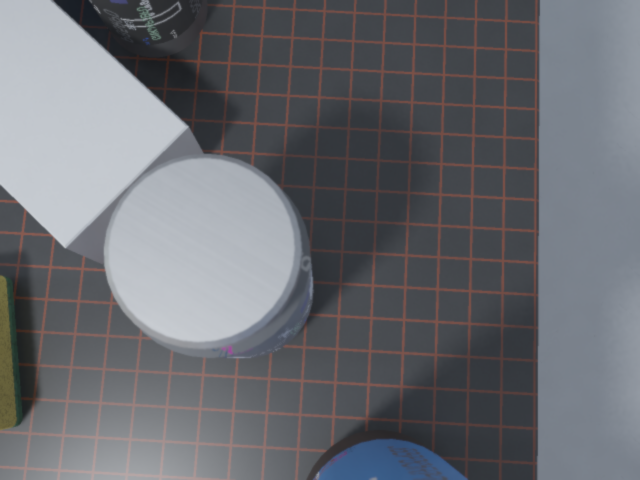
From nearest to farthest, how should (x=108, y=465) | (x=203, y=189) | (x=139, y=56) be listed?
(x=203, y=189) → (x=108, y=465) → (x=139, y=56)

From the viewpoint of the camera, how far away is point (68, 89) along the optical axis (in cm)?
30.9

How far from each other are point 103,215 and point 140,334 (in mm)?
69

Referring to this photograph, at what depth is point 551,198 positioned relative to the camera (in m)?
1.029

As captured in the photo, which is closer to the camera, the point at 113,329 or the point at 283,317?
the point at 283,317

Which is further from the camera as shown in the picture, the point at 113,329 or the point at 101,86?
the point at 113,329

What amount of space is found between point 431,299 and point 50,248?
0.192m

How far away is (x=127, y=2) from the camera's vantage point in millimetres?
311

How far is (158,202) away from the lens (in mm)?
212

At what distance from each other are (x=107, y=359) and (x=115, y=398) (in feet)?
0.063

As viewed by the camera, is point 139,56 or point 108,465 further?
point 139,56

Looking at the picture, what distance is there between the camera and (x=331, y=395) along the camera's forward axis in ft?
1.110

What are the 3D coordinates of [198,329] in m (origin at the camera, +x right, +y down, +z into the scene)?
(-0.036, 0.026, 0.206)

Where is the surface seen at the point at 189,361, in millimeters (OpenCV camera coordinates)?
(-64, 59, 341)

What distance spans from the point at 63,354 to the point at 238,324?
0.172 meters

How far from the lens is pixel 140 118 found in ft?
1.006

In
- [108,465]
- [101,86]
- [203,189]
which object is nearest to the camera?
[203,189]

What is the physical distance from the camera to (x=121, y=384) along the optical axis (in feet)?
1.113

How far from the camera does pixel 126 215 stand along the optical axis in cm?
21.1

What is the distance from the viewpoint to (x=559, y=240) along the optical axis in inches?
40.11

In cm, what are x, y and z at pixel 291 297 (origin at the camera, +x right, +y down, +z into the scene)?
(-0.9, 1.8, 22.5)

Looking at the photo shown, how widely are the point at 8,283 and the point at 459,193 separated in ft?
0.749

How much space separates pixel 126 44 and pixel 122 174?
0.093 metres
